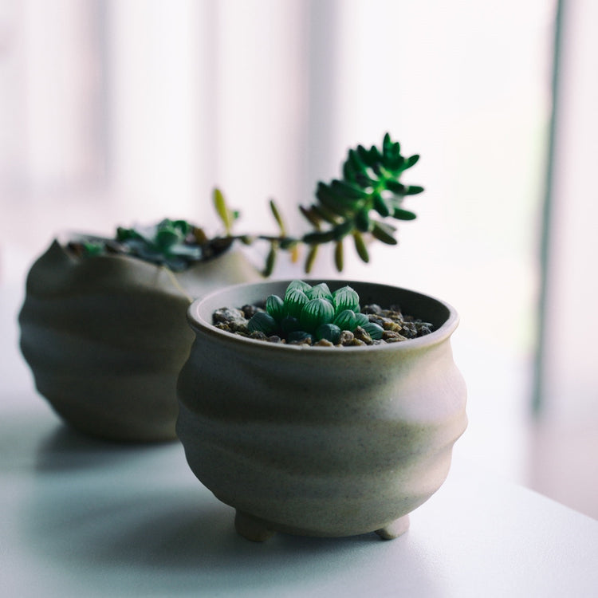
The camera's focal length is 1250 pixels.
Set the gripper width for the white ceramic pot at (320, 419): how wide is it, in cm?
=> That'd be about 9 centimetres.
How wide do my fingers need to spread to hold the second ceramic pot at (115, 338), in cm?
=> Something like 9 centimetres.
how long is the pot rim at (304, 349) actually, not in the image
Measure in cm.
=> I'd put the pot rim at (304, 349) at 8 centimetres.
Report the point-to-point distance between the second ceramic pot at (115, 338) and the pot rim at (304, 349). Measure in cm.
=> Somewhere around 11 centimetres.
